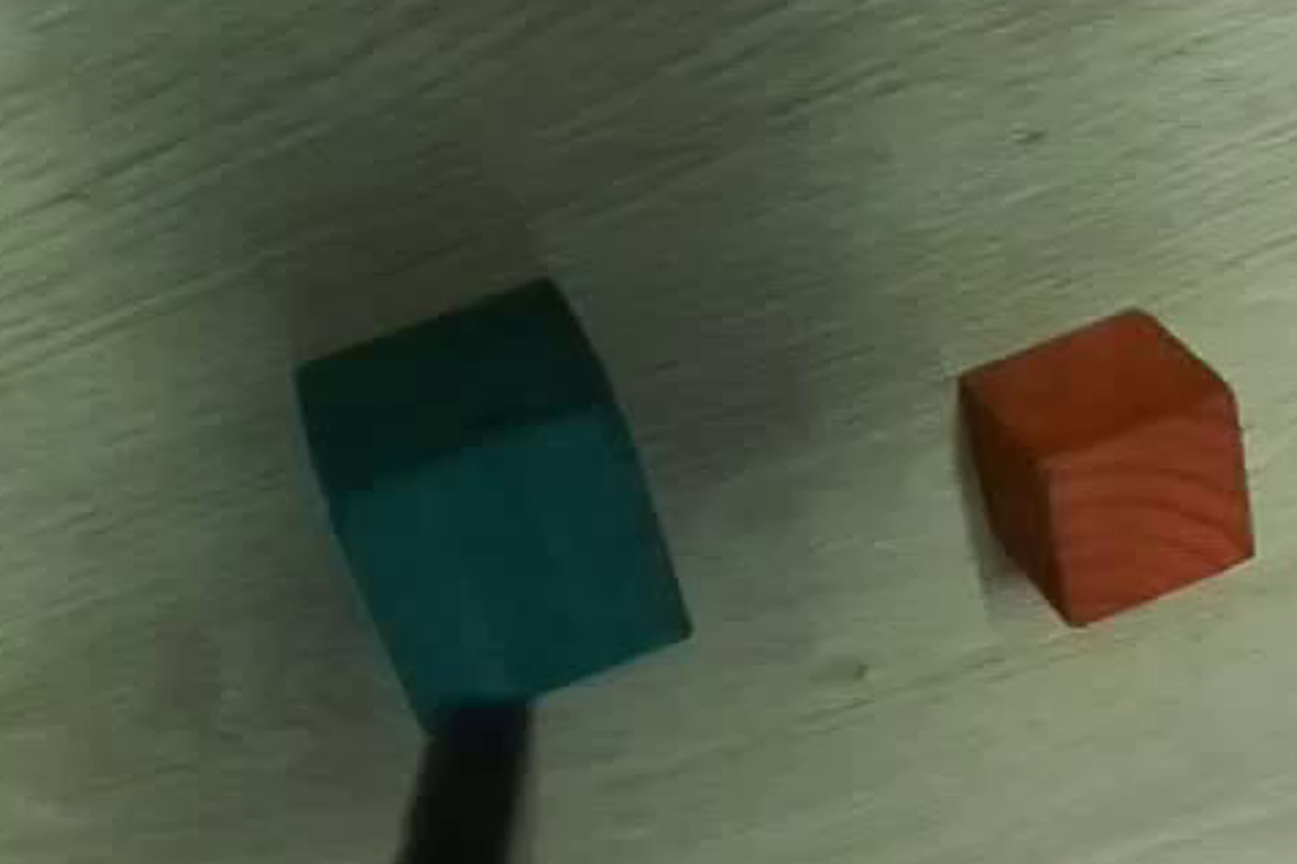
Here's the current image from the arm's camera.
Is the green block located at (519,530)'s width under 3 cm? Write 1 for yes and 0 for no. 0
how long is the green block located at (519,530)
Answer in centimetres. 6.8
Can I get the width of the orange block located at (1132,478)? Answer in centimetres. 5.2
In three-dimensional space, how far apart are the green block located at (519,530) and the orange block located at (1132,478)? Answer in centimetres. 11.8
